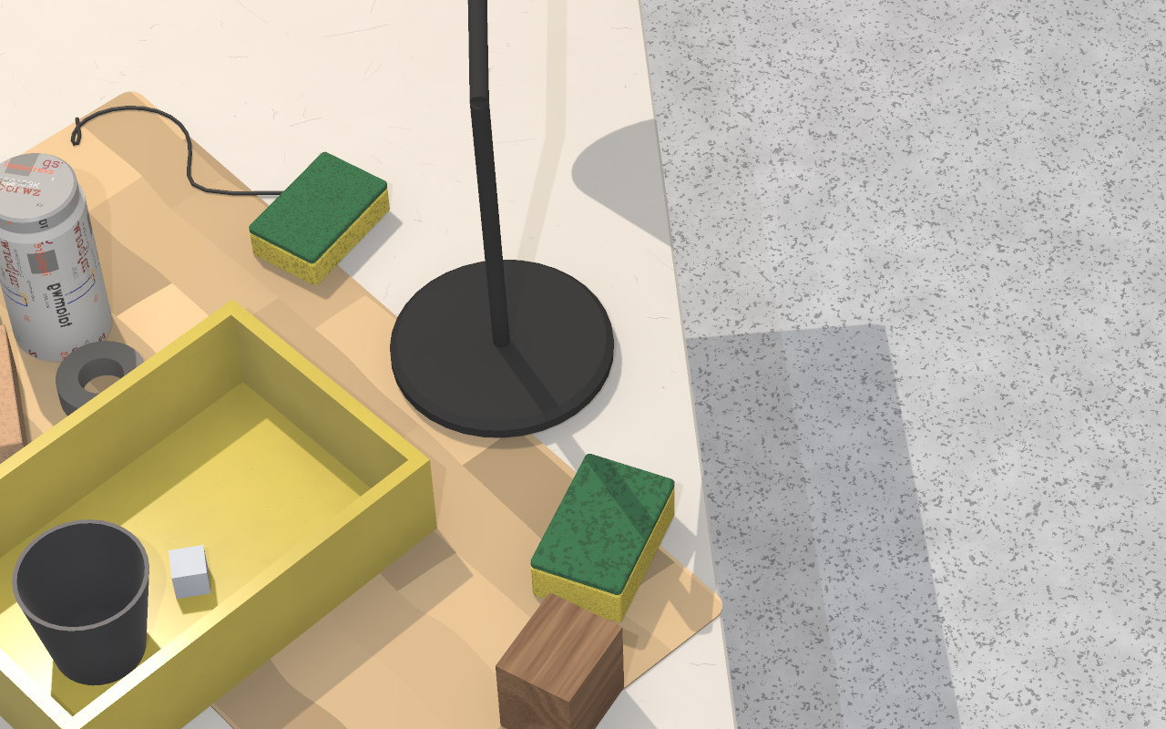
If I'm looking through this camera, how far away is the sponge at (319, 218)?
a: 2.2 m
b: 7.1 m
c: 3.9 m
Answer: a: 2.2 m
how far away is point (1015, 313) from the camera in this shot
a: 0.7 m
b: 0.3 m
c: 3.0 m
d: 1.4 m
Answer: c: 3.0 m
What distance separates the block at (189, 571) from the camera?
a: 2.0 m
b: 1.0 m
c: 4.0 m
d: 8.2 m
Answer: a: 2.0 m
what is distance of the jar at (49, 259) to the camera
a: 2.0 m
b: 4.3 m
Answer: a: 2.0 m
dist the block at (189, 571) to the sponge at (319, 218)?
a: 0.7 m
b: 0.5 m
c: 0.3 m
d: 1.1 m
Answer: c: 0.3 m
